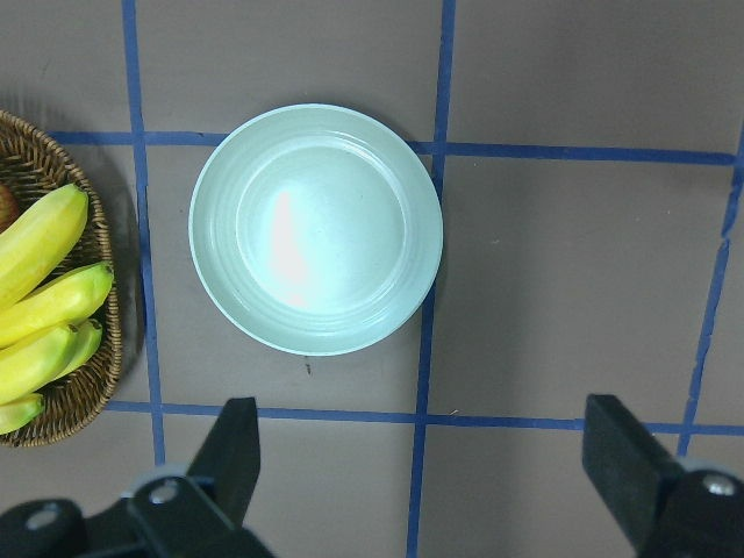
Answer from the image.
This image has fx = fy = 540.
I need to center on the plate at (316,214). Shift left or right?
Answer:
left
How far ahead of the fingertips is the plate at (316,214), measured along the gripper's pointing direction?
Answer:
0.293 meters
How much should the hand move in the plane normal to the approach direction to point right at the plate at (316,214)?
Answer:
0.071 meters to the left, 0.030 meters up
